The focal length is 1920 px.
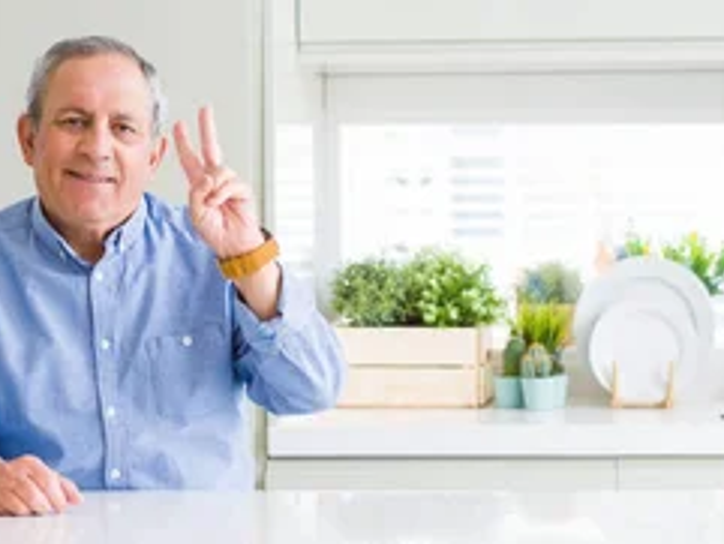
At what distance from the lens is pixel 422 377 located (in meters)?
3.39

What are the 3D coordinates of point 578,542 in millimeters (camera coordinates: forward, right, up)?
(1625, 184, -230)

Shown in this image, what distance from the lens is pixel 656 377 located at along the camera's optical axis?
11.4 ft

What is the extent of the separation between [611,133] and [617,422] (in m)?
0.83

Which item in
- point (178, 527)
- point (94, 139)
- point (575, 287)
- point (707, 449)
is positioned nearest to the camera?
point (178, 527)

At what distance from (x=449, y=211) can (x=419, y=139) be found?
157 millimetres

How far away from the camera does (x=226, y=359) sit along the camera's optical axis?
7.14ft

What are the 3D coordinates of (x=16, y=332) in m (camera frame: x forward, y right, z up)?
(2.13, -0.38, -0.07)

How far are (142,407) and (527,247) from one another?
71.0 inches

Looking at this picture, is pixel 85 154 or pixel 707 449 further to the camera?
pixel 707 449

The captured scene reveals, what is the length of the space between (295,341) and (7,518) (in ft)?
1.34

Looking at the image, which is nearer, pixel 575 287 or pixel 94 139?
pixel 94 139

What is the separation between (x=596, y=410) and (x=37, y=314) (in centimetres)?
150

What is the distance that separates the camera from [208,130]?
6.57ft

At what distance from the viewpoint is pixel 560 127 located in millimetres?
3816

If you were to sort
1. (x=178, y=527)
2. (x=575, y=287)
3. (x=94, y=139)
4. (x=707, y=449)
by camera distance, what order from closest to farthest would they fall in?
1. (x=178, y=527)
2. (x=94, y=139)
3. (x=707, y=449)
4. (x=575, y=287)

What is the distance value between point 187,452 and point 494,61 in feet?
4.79

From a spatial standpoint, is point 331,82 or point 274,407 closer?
point 274,407

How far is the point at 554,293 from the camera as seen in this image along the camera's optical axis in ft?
12.3

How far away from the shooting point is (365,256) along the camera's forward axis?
12.3ft

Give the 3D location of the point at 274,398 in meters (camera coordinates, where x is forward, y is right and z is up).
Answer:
(2.15, -0.10, -0.14)

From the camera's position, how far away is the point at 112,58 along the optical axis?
81.9 inches

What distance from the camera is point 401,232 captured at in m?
3.86
